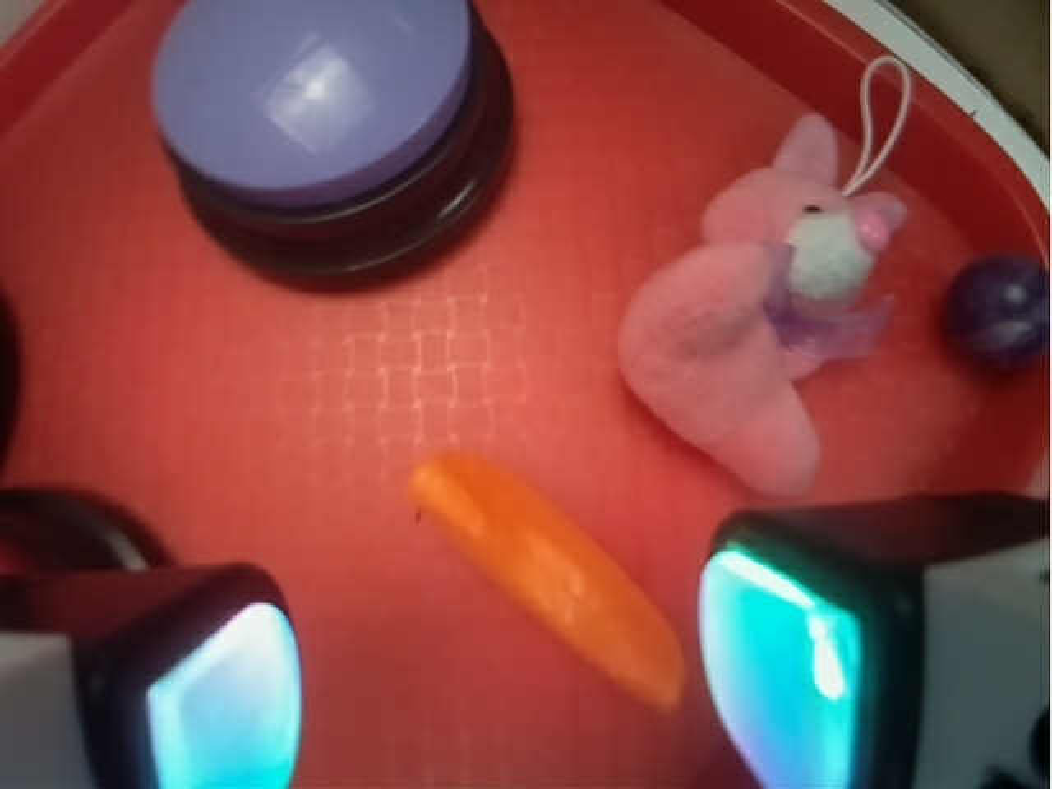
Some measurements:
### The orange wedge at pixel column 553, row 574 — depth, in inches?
around 4.0 inches

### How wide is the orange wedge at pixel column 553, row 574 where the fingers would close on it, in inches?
around 0.8 inches

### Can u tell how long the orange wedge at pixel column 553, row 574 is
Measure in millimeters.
around 59 millimeters

